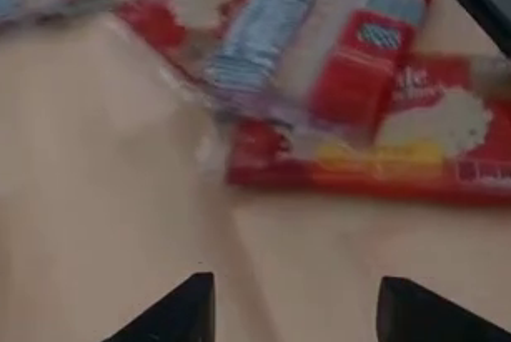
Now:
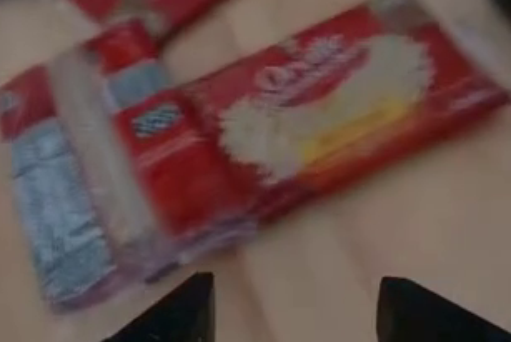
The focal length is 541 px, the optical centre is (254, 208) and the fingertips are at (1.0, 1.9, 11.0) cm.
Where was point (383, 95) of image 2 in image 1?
[425, 138]
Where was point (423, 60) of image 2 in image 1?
[480, 127]
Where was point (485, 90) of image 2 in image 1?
out of view
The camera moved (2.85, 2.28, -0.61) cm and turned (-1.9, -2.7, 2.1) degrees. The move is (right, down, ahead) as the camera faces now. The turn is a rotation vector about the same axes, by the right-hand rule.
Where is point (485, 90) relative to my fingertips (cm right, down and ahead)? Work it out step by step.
Same point in image 1: out of view, so can't triangulate
Estimated depth ≈ 27.3 cm
Right of the camera = (x - centre x) × depth / focal length = (485 - 254) × 27.3 / 541 = 11.7 cm
Down from the camera = (y - centre y) × depth / focal length = (90 - 208) × 27.3 / 541 = -6.0 cm
From the fingertips = (right, down, depth) - fingertips = (11.7, -6.0, 27.3) - (1.0, 1.9, 11.0) = (10.7, -7.9, 16.3) cm
Would closing now pinch that exact spot? no
